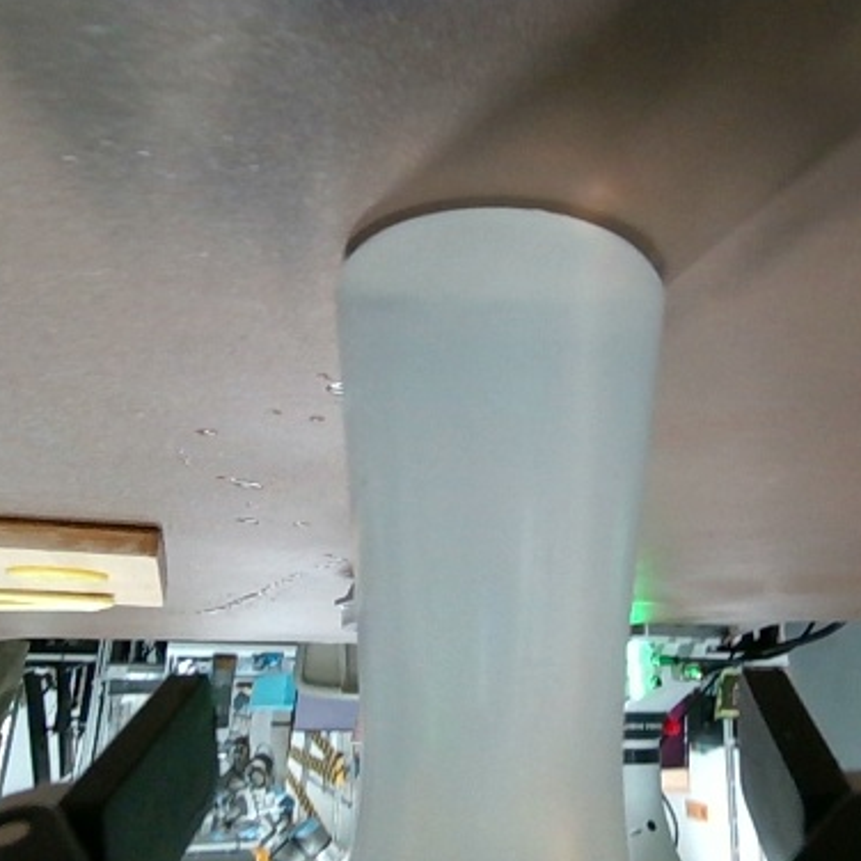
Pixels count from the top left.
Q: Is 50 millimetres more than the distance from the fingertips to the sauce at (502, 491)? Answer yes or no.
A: yes
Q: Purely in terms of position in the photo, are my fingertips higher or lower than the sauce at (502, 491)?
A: lower
